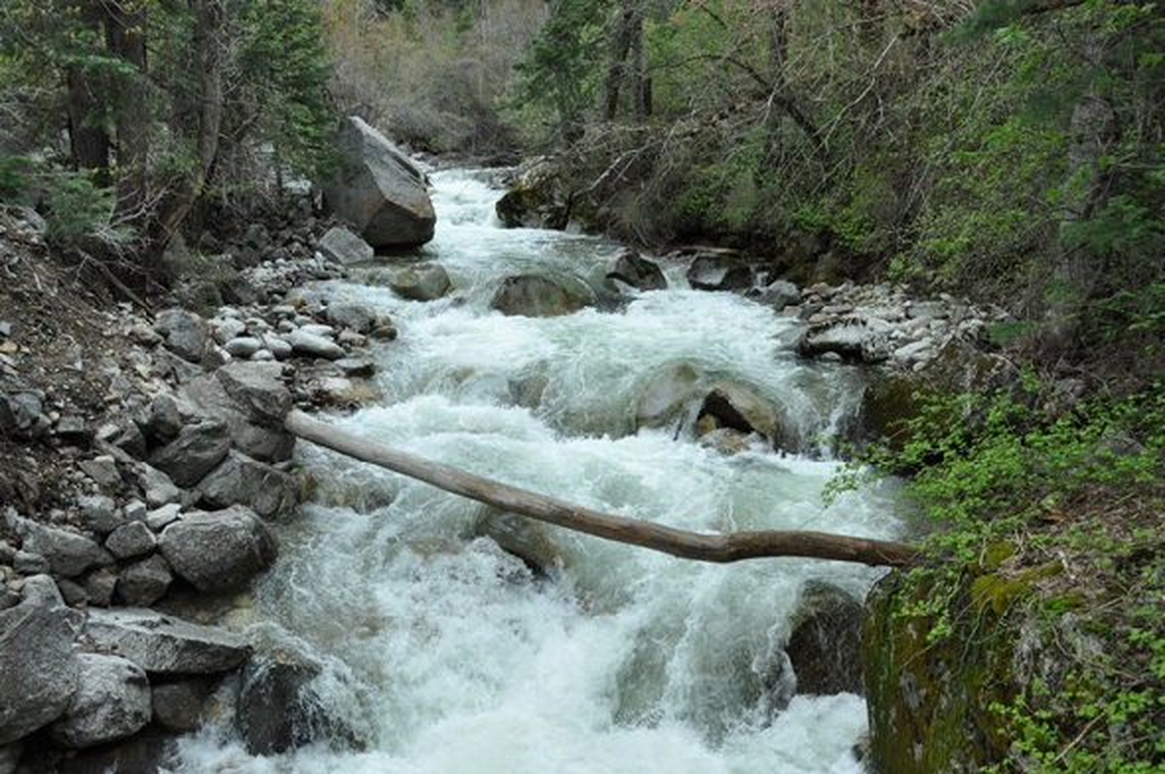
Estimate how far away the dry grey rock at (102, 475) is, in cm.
540.2
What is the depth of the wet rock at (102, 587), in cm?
494.1
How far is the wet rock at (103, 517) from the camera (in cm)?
514.5
